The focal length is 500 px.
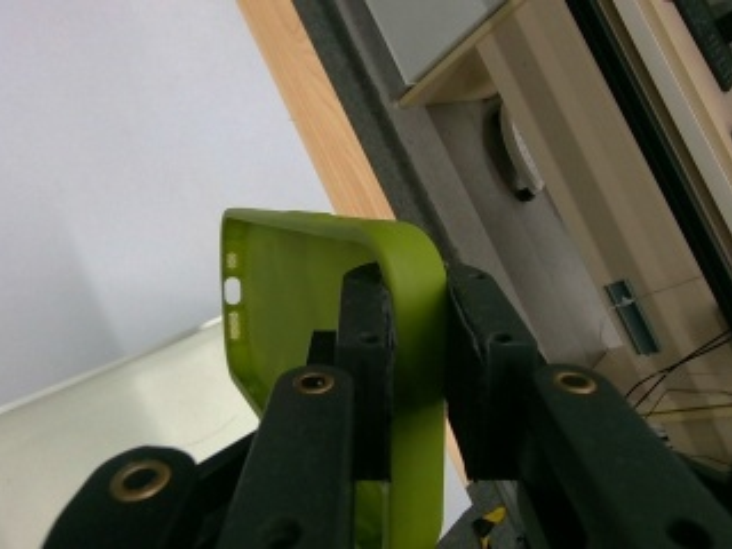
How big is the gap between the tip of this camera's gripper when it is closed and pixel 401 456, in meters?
0.04

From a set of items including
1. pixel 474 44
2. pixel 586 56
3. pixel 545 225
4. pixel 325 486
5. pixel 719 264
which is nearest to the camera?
pixel 325 486

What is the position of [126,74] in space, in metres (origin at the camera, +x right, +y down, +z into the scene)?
(-0.186, -0.156, 0.385)

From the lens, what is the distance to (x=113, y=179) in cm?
35.2

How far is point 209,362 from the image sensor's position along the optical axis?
0.35 metres

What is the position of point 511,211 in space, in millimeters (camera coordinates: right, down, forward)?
(558, -241, 1903)

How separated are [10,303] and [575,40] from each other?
1.37m

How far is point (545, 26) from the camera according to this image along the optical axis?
51.18 inches

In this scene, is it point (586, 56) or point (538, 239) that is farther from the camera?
point (538, 239)

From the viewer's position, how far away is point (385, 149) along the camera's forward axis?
158.5 cm

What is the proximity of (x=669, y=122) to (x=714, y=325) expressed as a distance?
0.50m

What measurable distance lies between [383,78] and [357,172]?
1247mm

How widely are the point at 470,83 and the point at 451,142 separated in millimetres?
213

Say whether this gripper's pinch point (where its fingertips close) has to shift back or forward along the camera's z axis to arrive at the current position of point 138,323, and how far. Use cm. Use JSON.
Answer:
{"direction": "forward", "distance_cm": 21.7}

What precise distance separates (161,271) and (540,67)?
1.29 m

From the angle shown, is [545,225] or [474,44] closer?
[474,44]

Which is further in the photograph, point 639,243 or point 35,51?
point 639,243

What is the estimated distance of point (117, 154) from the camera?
0.36m

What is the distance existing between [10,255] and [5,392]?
82 millimetres

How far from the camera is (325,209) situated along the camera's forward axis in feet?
1.52

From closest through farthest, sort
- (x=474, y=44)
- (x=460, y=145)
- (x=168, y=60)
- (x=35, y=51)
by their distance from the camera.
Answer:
(x=35, y=51), (x=168, y=60), (x=474, y=44), (x=460, y=145)

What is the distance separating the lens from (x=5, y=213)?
0.996 feet

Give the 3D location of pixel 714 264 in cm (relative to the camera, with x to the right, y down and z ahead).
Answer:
(62.6, -1.8, 88.1)

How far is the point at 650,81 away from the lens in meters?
1.10

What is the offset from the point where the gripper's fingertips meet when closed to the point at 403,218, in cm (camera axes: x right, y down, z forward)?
(10.7, -17.8, 141.4)

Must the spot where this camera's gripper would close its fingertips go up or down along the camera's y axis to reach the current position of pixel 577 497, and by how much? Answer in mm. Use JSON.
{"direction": "down", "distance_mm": 18}

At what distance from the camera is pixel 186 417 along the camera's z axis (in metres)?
0.33
